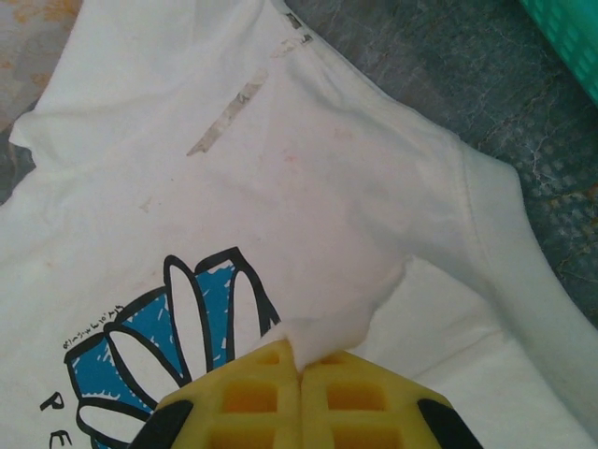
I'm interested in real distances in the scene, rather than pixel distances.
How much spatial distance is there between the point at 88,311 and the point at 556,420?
30.9 centimetres

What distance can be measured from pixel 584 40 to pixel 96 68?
0.307m

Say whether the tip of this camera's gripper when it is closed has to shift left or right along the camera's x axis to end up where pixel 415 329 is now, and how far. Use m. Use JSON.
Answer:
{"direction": "right", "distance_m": 0.059}

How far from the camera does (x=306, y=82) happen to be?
0.725ft

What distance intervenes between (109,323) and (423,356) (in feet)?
0.739

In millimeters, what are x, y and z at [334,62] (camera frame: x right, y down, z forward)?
(19, -94, 214)

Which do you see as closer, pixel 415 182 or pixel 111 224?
pixel 415 182

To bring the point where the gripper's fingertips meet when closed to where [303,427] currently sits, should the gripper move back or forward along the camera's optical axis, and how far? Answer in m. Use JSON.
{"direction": "back", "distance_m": 0.037}

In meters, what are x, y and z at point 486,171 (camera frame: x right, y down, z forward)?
(0.094, -0.025, 0.185)

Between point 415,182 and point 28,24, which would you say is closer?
point 415,182

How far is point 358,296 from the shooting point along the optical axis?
8.22 inches

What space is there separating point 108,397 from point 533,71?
1.139 ft

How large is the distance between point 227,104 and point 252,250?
0.097 meters

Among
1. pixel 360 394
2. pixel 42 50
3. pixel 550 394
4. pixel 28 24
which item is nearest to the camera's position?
pixel 360 394

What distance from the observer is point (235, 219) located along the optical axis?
23.7 cm

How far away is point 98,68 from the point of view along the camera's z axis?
0.280m

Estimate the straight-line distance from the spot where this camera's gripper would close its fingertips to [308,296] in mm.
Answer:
126

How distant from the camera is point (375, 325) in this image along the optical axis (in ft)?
0.647

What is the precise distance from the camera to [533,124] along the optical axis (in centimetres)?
17.9

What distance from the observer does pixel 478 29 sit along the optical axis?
188 mm

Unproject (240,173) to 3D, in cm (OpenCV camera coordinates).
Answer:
(-4.0, -3.1, 23.6)

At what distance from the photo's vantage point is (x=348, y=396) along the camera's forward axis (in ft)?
0.236

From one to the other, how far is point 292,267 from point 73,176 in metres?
0.200

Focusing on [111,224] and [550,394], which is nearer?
[550,394]

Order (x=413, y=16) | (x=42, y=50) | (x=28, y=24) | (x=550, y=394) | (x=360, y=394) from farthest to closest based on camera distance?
(x=42, y=50), (x=28, y=24), (x=413, y=16), (x=550, y=394), (x=360, y=394)

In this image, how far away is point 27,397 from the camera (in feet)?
1.005

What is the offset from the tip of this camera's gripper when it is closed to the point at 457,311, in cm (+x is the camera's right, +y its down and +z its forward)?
(7.9, 1.1, 9.4)
